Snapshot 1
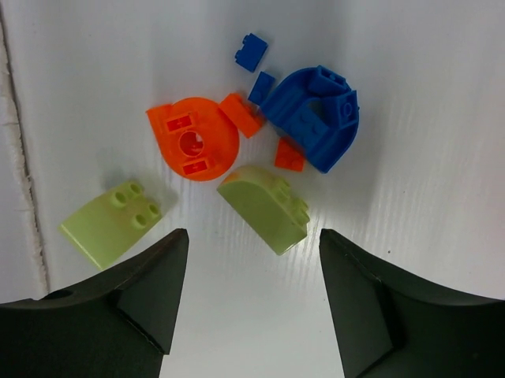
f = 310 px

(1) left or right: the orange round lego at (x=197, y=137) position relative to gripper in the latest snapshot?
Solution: left
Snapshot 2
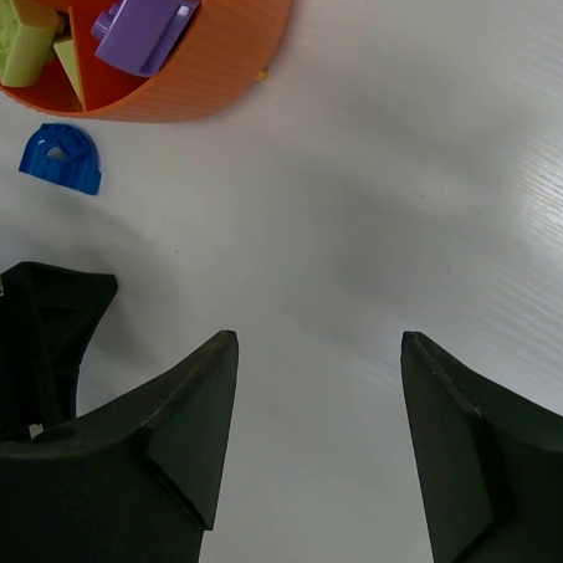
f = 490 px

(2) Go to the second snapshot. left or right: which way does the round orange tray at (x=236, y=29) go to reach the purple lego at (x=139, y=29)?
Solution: left
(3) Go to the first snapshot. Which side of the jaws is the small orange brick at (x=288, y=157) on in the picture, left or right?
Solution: right
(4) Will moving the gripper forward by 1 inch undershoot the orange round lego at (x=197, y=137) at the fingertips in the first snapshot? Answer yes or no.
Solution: yes
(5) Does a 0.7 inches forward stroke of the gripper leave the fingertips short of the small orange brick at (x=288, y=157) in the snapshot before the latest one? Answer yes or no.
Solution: yes
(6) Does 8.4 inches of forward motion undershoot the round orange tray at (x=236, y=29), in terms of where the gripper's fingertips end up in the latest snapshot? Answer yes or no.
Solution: no
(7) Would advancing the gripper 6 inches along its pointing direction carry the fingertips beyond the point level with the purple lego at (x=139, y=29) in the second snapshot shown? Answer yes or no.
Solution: yes
